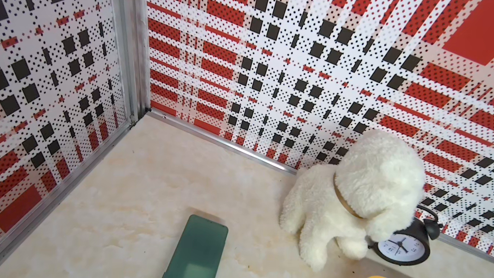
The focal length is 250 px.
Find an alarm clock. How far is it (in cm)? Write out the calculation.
Location: (404, 250)
Endpoints: (387, 261), (438, 219)
Size in pixels = sqrt((438 - 387)^2 + (261 - 219)^2) = 66 px
Actual size ≈ 11.2 cm
Distance from the camera = focal length * actual size / size in pixels = 250 * 11.2 / 66 = 42.4 cm
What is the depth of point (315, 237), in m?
0.395
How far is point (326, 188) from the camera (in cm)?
39.0
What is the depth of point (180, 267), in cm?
34.9
